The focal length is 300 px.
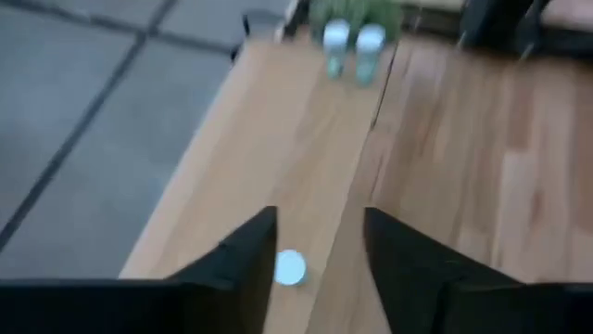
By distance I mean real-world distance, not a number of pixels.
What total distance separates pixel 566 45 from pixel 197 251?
657mm

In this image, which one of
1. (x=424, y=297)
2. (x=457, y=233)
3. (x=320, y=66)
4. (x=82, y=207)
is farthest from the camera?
(x=82, y=207)

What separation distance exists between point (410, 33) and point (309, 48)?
0.29 metres

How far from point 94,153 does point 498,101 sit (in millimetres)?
1752

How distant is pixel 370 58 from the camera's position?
350 millimetres

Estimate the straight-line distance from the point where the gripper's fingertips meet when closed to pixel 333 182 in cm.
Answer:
21.2

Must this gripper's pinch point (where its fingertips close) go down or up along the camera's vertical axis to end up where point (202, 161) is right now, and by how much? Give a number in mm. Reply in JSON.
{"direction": "up", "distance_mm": 28}

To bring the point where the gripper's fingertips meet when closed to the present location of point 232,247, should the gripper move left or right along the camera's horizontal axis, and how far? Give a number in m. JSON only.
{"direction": "left", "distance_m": 0.026}

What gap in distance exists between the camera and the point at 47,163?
155.6 cm

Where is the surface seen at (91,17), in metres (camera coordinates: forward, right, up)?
(1.981, -1.384, 1.016)

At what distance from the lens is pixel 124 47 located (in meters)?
1.84

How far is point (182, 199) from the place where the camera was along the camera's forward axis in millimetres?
330

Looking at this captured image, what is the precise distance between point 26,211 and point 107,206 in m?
0.43

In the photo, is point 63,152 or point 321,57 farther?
point 63,152

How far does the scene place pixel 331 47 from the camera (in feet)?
1.14

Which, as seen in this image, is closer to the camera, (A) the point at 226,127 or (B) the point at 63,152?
(A) the point at 226,127

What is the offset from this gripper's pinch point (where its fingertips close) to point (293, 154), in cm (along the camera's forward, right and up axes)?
(22.8, -1.6, 3.6)

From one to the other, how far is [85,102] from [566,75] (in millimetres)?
2064

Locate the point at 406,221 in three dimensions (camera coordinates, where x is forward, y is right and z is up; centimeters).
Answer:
(44.2, 15.9, -7.6)

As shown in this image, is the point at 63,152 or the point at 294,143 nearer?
the point at 294,143

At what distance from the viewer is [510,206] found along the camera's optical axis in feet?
1.43

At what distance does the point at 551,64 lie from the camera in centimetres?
52.1

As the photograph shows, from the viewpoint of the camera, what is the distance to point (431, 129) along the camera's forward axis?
496 mm

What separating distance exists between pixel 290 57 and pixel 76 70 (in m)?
2.00

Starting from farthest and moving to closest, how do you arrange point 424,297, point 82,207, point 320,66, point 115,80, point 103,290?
point 115,80
point 82,207
point 320,66
point 424,297
point 103,290

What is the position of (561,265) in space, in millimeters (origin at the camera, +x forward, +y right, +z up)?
(399, 353, -129)

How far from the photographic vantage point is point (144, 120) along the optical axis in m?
1.60
